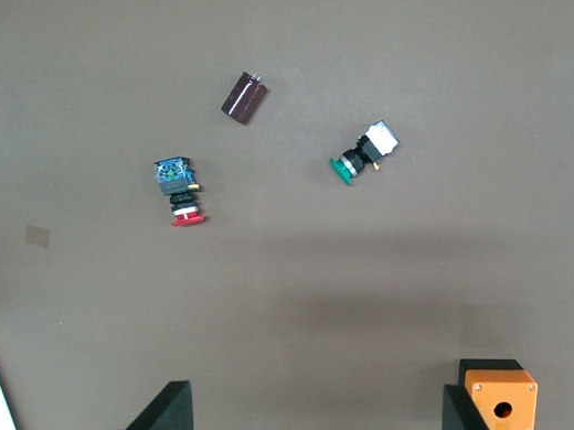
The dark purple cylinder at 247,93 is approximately 3.2 cm in width.
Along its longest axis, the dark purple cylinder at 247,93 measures 5.3 cm.
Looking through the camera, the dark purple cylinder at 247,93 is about 48.0 cm away.
